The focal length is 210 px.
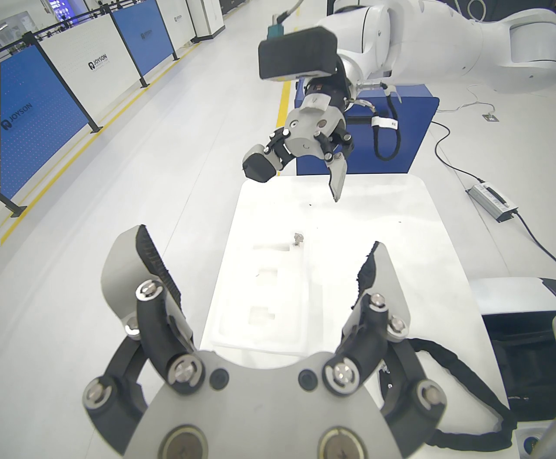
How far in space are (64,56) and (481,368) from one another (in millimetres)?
4118

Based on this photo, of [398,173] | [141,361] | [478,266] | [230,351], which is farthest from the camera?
[478,266]

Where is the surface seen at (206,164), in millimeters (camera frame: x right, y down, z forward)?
(-543, -625, 1877)

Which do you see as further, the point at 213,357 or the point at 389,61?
the point at 389,61

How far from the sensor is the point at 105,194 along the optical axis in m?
1.840

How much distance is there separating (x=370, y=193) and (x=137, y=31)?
15.710 ft

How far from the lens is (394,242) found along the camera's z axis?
0.538 m

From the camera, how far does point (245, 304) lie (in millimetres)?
461

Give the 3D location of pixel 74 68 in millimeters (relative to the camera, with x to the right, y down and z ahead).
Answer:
(-2390, -2043, 2316)

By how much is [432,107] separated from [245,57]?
4.237 meters

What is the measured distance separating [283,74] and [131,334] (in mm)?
216

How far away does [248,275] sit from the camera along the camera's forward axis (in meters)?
0.504

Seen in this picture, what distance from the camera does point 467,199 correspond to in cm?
131.0

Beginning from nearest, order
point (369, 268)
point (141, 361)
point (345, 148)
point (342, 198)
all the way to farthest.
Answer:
point (141, 361) < point (369, 268) < point (345, 148) < point (342, 198)

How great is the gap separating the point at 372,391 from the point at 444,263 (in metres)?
0.345

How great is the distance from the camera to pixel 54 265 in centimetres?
144.1

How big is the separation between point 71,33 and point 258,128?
8.820ft

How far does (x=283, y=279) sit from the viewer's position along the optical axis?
0.485 meters

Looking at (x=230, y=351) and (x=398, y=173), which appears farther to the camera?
(x=398, y=173)

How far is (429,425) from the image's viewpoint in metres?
0.052

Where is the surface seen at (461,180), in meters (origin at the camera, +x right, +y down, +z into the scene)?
(1.402, -0.381, 1.410)

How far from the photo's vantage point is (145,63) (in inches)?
135.03

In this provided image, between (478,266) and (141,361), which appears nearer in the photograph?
(141,361)
